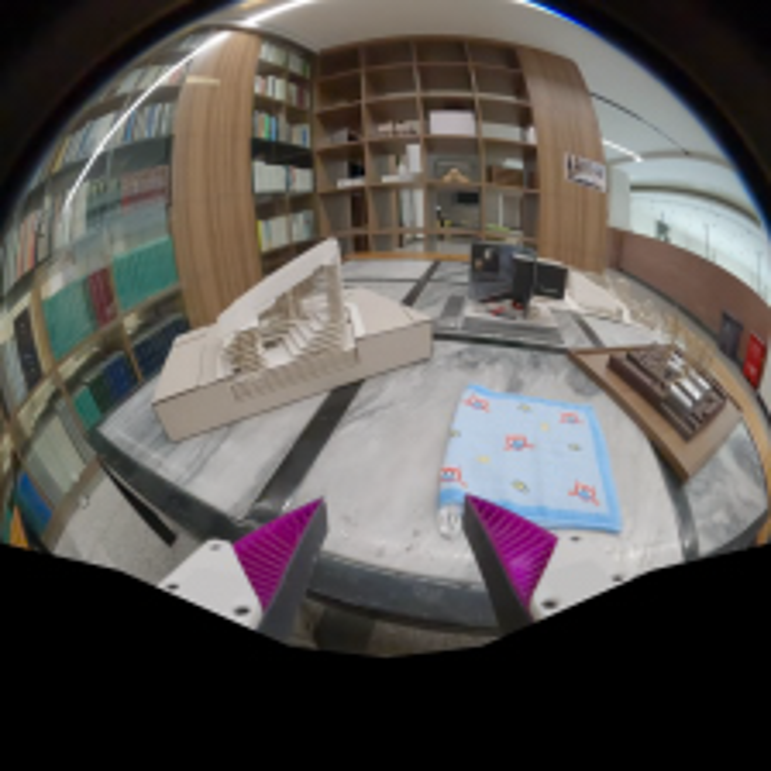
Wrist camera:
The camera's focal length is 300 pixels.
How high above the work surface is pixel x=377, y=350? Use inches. 2
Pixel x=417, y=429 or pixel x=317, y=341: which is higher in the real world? pixel x=317, y=341
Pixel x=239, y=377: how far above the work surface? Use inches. 3
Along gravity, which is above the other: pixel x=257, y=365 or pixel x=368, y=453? pixel x=257, y=365
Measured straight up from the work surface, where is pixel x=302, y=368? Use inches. 2
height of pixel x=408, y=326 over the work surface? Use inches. 3
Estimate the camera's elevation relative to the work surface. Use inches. 12
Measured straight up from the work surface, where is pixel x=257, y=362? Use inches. 4
